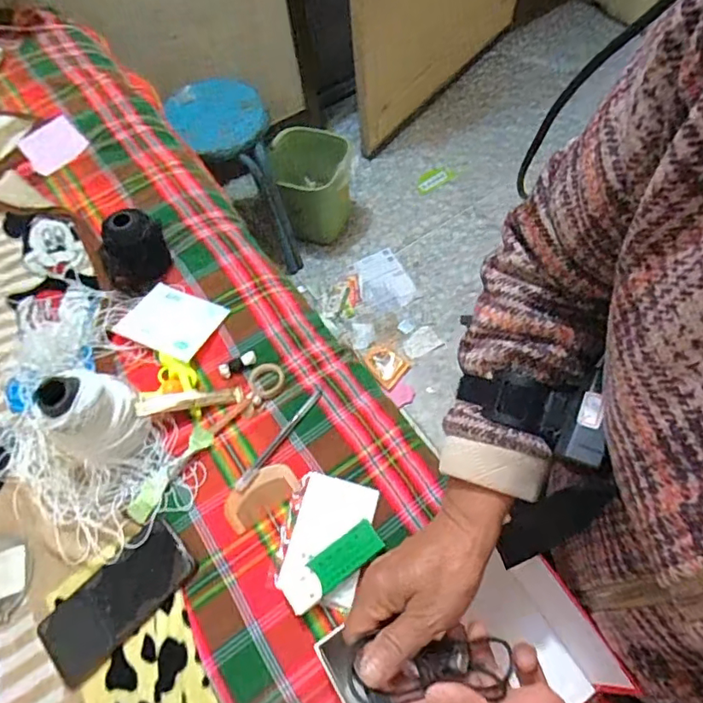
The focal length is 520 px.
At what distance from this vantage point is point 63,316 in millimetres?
700

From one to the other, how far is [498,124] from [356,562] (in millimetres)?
1651

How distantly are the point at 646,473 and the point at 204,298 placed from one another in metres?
0.596

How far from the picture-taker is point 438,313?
1452 millimetres

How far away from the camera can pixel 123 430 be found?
583mm

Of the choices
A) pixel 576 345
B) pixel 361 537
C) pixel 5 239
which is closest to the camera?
pixel 576 345

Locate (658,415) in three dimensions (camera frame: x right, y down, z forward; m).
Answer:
(0.136, 0.028, 0.232)

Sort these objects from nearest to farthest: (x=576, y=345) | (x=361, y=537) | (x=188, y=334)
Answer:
1. (x=576, y=345)
2. (x=361, y=537)
3. (x=188, y=334)

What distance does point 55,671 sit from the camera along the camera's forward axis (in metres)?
0.525

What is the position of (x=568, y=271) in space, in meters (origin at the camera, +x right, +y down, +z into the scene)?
(0.137, -0.050, 0.329)

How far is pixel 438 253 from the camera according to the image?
154.6 centimetres

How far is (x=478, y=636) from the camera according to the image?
0.358 meters

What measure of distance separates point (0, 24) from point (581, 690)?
54.74 inches

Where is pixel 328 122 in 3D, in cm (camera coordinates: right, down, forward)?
(-8.5, -82.8, 188.8)

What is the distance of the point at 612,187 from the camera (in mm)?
263

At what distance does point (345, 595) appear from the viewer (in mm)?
533

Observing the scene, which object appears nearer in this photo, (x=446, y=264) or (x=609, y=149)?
(x=609, y=149)

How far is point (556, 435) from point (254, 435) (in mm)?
376

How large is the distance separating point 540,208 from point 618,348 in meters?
0.124

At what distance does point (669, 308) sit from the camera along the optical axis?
213 millimetres

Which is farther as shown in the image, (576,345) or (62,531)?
(62,531)

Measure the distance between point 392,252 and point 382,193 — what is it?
0.778ft
